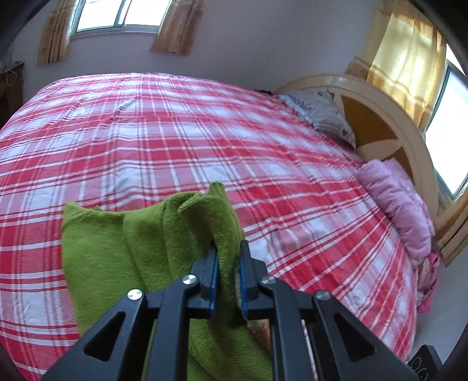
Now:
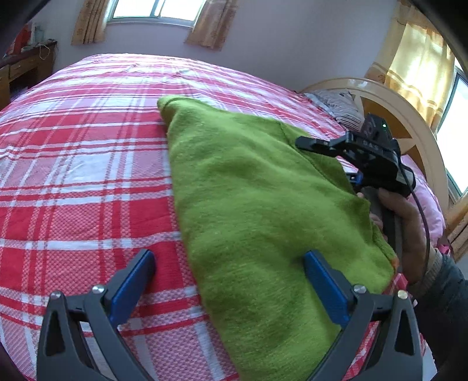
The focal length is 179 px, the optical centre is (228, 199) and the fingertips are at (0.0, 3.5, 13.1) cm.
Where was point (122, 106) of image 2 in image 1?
[43, 208]
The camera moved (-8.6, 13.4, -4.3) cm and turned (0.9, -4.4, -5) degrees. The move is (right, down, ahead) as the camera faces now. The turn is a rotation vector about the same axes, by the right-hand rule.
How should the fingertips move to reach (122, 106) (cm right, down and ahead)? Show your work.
Same point in image 1: (43, 208)
Lens distortion: too large to triangulate
Depth by eye ≈ 20.5 cm
Right of the camera ≈ -15.7 cm
Down from the camera ≈ -13.7 cm
Offset = (right, down, depth) − fingertips = (-15.7, -13.7, 20.5) − (0.0, 3.5, 13.1) = (-15.7, -17.2, 7.4) cm
Between the fingers? no
